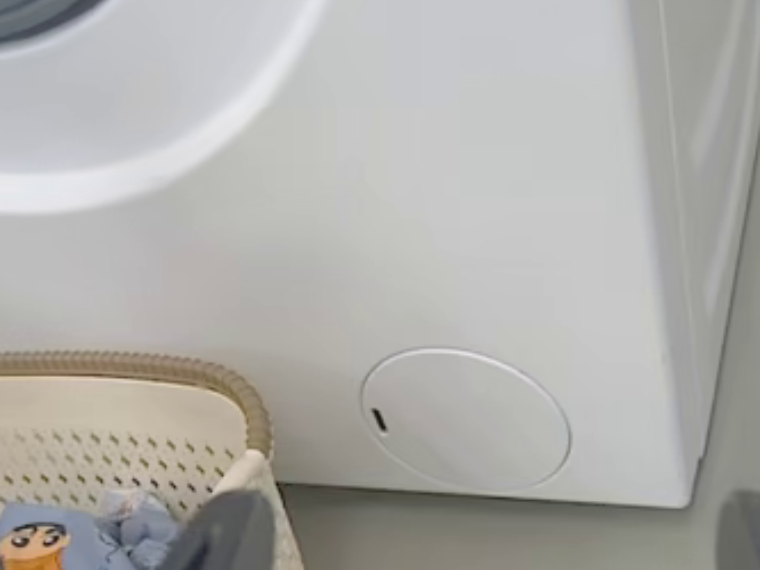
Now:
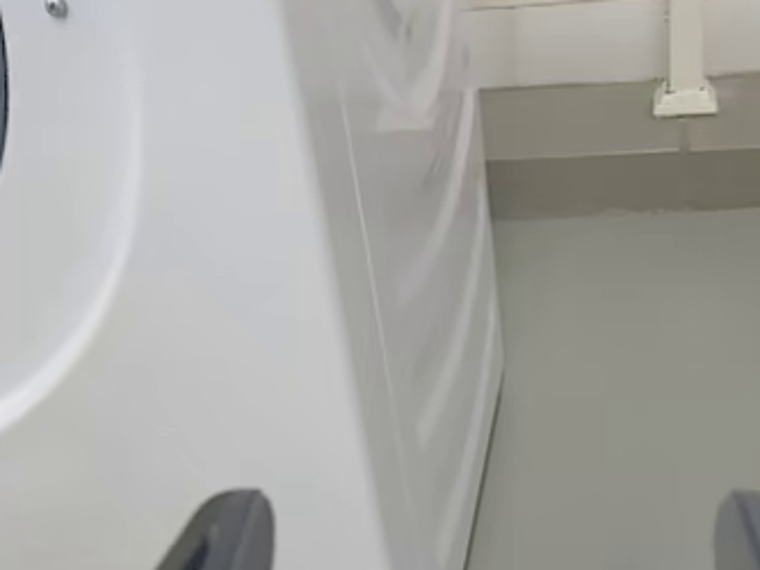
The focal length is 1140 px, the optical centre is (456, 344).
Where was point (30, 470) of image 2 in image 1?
[247, 201]
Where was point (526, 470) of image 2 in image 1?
out of view
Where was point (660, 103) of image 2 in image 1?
out of view
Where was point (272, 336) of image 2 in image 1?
[528, 21]
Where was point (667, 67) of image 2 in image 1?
out of view
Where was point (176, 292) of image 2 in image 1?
out of view
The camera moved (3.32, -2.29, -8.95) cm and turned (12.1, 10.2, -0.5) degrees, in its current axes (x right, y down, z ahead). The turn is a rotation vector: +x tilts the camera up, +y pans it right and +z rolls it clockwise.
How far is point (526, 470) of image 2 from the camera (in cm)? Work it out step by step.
In image 1: out of view, so can't triangulate
Estimated depth ≈ 84.6 cm
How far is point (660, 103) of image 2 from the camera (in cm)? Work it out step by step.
In image 1: out of view, so can't triangulate
Estimated depth ≈ 123.0 cm
